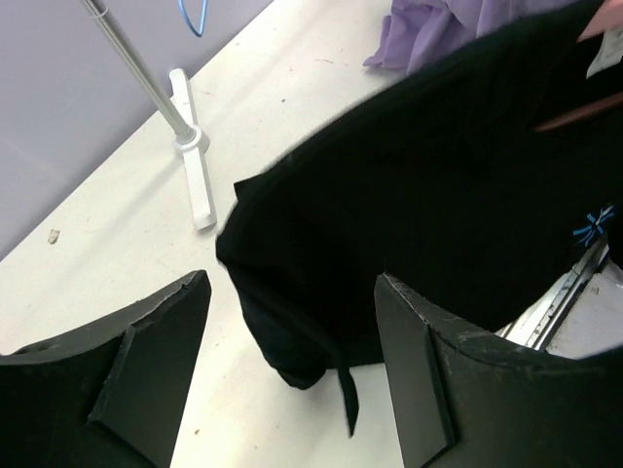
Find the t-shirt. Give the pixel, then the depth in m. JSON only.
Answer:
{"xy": [437, 195], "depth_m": 0.231}

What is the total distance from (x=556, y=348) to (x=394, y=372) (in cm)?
39.5

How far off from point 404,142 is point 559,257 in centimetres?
27.1

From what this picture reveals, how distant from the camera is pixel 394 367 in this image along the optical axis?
11.6cm

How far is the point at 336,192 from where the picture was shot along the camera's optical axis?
7.80 inches

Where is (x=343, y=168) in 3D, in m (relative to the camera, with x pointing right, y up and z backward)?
(0.019, 0.034, -0.187)

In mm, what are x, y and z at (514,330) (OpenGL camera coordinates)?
(235, -103, -422)

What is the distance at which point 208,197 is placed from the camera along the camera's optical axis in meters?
0.60

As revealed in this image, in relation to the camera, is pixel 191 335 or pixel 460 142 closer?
pixel 191 335

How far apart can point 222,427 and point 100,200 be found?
453 millimetres

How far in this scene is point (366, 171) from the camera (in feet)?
0.64

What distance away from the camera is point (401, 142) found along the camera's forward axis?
0.19 meters

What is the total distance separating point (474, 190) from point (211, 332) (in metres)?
0.40

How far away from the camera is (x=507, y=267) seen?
13.40 inches

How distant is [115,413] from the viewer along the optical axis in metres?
0.08

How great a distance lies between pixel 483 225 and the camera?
277 millimetres

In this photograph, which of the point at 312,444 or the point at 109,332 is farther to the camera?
the point at 312,444
